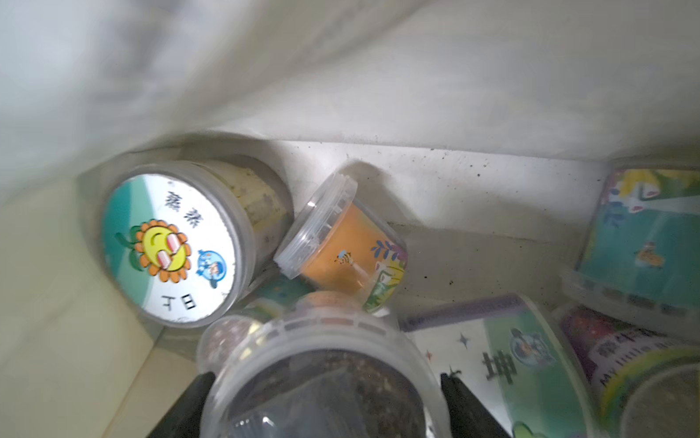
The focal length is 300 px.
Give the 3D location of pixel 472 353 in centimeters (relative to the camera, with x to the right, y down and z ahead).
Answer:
(5.8, 6.0, 14.4)

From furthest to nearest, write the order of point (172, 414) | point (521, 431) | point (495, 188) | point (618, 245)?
point (495, 188) → point (618, 245) → point (521, 431) → point (172, 414)

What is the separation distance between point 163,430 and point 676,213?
7.94 inches

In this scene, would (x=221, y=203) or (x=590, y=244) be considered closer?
(x=221, y=203)

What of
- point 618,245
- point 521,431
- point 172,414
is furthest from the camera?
point 618,245

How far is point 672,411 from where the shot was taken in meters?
0.116

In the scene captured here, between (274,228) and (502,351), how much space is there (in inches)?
5.09

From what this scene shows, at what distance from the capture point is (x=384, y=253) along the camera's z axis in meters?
0.166

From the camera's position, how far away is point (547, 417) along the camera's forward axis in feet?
0.423

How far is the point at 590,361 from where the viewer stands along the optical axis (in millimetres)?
141

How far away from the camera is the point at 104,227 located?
14.1cm

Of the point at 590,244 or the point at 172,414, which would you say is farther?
the point at 590,244

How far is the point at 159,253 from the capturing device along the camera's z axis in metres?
0.139

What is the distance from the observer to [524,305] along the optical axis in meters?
0.154

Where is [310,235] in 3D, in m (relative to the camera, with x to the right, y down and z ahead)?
(-0.021, 0.008, 0.151)

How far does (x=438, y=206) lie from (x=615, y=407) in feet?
0.379

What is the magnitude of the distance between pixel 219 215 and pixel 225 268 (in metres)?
0.024

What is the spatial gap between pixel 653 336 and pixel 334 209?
0.486 feet

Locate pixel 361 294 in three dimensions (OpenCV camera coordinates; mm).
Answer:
(6, 38, 161)

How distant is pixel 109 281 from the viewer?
151mm

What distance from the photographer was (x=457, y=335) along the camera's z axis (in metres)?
0.150

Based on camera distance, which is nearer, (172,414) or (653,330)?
(172,414)

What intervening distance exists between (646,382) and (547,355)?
3.2 centimetres
